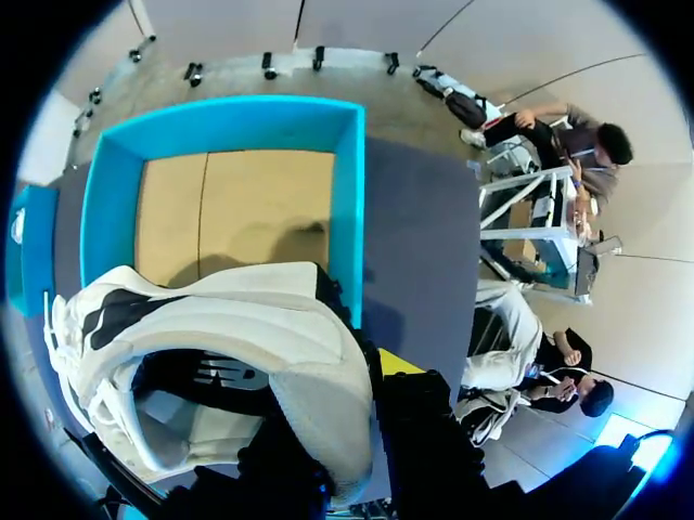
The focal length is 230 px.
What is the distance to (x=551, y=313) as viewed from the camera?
4.034 ft

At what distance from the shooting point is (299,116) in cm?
21.9

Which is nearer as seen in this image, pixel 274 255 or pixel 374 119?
pixel 274 255

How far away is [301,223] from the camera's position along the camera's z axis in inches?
13.11

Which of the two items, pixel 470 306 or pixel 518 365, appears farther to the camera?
pixel 518 365

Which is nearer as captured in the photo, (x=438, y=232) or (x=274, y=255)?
(x=274, y=255)

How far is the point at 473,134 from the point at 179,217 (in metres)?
1.76

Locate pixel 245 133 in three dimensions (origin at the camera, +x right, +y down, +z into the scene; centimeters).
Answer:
(-15.8, -18.1, 24.3)

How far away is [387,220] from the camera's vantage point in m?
0.39

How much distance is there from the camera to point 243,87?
880 millimetres

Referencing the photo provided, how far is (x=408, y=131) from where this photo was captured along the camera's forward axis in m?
1.22

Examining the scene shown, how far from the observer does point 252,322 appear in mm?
79

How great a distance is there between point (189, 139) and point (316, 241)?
10.16 inches

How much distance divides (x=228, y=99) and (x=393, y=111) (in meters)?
1.33

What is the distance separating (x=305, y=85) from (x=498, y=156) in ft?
4.78

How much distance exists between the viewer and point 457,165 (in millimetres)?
421

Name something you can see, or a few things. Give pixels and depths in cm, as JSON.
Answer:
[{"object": "box", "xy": [348, 207], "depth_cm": 24.5}, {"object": "white shoe", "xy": [233, 326], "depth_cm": 7.6}]

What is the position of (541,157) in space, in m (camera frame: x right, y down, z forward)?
(1.210, -0.735, 1.049)
